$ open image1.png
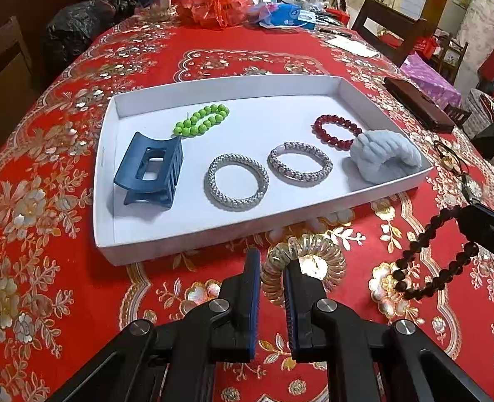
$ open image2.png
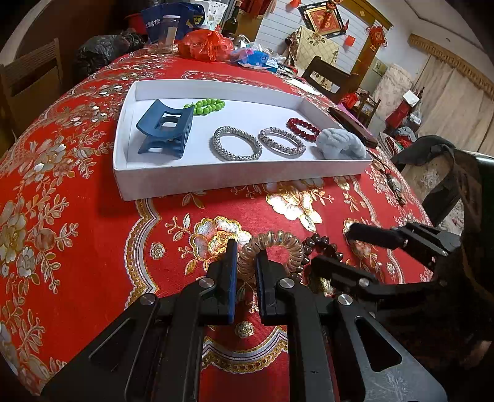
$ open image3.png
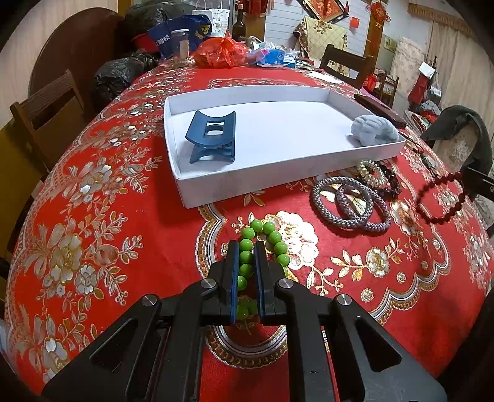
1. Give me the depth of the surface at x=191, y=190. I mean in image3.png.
13.7 cm
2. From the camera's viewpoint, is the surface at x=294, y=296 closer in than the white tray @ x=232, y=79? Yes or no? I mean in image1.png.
Yes
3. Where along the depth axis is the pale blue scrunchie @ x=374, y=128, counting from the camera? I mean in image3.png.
20.1 cm
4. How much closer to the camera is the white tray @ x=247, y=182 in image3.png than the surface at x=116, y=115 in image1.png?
12.4 cm
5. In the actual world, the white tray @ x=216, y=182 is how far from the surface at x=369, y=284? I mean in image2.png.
13.5 cm
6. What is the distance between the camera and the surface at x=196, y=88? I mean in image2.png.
26.0 cm
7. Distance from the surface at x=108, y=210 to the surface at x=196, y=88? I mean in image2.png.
23.8 cm
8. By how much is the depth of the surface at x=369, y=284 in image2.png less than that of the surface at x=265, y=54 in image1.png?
36.9 cm
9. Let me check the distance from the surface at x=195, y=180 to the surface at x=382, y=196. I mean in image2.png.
29.1 cm
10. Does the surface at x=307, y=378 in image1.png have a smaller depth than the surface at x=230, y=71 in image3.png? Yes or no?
Yes
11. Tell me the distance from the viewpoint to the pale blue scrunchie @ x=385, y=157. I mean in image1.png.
22.3 cm
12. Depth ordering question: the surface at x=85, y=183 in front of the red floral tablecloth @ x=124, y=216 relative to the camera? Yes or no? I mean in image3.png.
No
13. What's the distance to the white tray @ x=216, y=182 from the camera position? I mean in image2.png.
15.5 cm
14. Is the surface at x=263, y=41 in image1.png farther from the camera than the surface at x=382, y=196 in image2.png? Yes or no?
Yes
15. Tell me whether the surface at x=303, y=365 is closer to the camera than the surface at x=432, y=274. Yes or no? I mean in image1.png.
Yes
